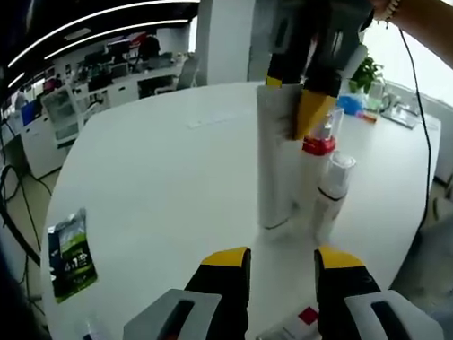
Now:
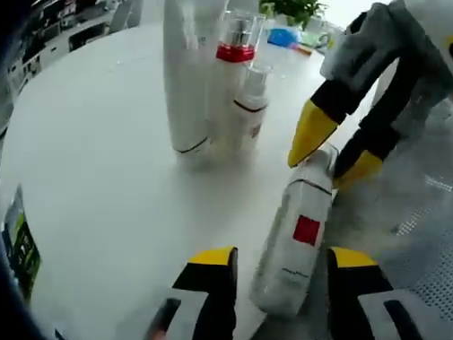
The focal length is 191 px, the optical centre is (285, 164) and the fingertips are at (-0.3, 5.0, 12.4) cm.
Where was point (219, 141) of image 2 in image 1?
[300, 218]
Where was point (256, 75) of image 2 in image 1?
[338, 168]
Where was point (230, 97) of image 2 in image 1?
[313, 184]
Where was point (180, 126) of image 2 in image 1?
[270, 207]
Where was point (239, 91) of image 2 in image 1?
[322, 179]
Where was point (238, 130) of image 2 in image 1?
[320, 214]
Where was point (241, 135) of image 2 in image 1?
[323, 218]
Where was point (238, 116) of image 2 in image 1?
[321, 202]
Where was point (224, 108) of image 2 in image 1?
[308, 193]
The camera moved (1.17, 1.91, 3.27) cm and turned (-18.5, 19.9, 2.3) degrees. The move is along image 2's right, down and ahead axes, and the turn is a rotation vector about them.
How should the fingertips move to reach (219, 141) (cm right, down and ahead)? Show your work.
Match in image 1: (300, 218)
Lens distortion: too large to triangulate
Depth by eye ≈ 21.1 cm
Right of the camera ≈ -7.6 cm
Down from the camera ≈ -2.7 cm
From the fingertips = (right, down, depth) − fingertips = (-7.6, -2.7, 21.1) − (-0.3, 5.0, 12.4) = (-7.3, -7.7, 8.7) cm
Is that point where the fingertips would close? no
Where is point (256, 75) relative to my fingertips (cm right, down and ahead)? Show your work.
Match in image 1: (338, 168)
Lens distortion: too large to triangulate
Depth by eye ≈ 14.5 cm
Right of the camera ≈ -2.3 cm
Down from the camera ≈ -7.3 cm
From the fingertips = (right, down, depth) − fingertips = (-2.3, -7.3, 14.5) − (-0.3, 5.0, 12.4) = (-2.0, -12.3, 2.1) cm
Is that point where the fingertips would close? no
